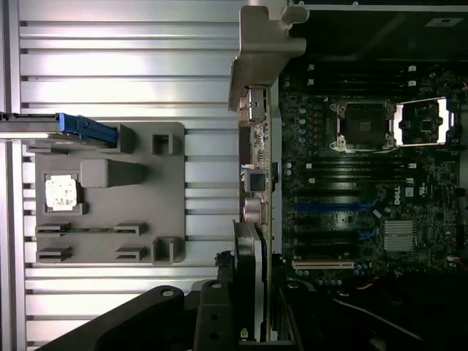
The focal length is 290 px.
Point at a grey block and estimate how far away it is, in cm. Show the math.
Position in the image: (99, 172)
Edges: (111, 159), (111, 186)
Apparent size = 186 - 159 = 27 px
True size ~ 2.8 cm
Depth = focal length * true size / apparent size = 290 * 2.8 / 27 = 30.1 cm
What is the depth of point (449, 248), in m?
0.421
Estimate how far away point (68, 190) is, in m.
0.407
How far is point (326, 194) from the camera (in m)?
0.413
